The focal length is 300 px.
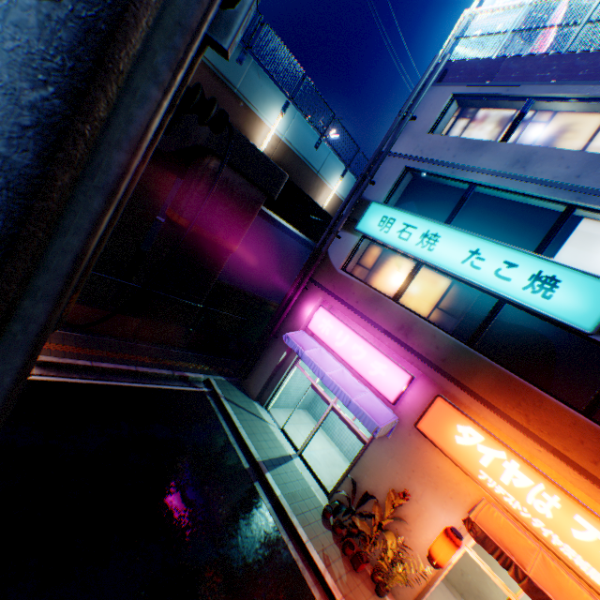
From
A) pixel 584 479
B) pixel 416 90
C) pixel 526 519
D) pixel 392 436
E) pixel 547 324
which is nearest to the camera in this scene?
pixel 584 479

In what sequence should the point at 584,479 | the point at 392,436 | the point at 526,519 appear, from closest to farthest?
the point at 584,479, the point at 526,519, the point at 392,436

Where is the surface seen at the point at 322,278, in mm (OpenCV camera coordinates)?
(921, -882, 12539)

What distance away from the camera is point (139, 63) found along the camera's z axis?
0.63 metres

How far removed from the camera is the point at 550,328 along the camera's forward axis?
7.95 meters

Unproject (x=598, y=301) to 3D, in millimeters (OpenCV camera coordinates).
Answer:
(6924, 33, 6957)

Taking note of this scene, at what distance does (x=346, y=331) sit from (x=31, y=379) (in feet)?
31.2

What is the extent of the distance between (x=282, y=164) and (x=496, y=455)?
551 inches

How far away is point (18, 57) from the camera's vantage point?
16.4 inches

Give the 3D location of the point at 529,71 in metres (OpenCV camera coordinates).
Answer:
(7.32, -7.29, 9.59)

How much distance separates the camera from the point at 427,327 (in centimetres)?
929

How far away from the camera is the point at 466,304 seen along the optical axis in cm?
938

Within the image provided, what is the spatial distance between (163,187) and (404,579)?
24634 millimetres

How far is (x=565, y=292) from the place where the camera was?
7.38m

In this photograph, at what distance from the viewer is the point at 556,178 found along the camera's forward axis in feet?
27.1

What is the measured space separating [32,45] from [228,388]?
1329 cm

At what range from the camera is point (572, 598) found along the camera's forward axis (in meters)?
6.00

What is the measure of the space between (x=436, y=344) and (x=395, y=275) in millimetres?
3188

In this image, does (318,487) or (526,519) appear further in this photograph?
(318,487)

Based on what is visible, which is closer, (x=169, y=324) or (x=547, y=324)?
(x=547, y=324)

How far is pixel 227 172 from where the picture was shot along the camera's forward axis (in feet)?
41.3

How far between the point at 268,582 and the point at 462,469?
544cm

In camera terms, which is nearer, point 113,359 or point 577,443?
point 577,443
